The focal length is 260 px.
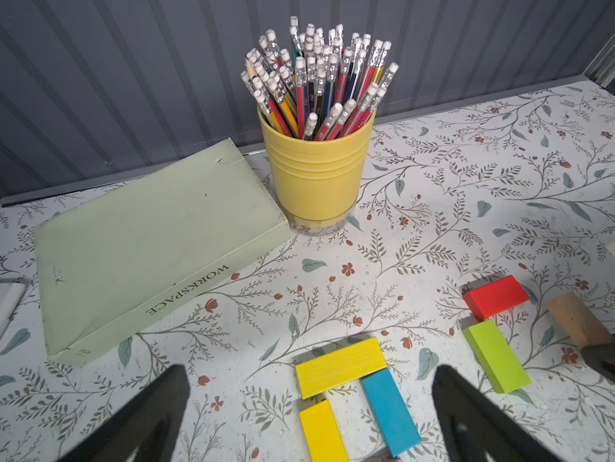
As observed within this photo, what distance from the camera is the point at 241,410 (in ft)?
0.84

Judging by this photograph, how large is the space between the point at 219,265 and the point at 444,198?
32.7 cm

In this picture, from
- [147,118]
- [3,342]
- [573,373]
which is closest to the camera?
[573,373]

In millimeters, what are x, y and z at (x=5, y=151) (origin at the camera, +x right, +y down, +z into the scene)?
(-454, -111, 389)

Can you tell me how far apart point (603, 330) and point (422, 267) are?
0.16 m

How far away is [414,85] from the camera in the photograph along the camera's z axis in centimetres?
48.3

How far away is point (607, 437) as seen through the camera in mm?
233

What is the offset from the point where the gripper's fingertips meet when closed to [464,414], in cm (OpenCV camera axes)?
(4.6, 0.1, -1.9)

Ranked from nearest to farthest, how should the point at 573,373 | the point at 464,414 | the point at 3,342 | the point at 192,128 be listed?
the point at 464,414
the point at 573,373
the point at 3,342
the point at 192,128

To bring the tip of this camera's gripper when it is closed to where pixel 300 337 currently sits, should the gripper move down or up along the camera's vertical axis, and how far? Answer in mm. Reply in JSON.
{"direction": "down", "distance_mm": 62}

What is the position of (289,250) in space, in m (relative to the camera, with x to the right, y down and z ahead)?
(-0.024, 0.024, 0.347)

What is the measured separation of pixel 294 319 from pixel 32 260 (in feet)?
1.20

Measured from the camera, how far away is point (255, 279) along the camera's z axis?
1.074 ft

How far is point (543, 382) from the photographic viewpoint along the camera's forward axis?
25.8 centimetres

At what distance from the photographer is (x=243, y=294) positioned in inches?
12.51

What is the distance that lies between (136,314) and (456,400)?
307 mm

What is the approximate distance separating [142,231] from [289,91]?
0.781 feet

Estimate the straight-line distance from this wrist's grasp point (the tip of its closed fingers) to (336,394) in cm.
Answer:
19.8

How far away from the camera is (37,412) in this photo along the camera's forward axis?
263mm

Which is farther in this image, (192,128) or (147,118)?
(192,128)

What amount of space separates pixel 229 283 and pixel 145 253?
0.10 meters

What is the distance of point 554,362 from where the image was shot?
0.27 metres

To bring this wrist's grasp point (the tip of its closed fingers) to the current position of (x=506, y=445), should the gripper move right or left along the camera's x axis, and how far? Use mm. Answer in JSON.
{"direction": "right", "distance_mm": 46}

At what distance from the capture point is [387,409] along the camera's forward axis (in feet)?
0.79

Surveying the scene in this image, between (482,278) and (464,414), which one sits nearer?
(464,414)

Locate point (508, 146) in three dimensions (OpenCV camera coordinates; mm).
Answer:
(338, -134, 432)

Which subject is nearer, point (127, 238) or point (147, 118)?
point (127, 238)
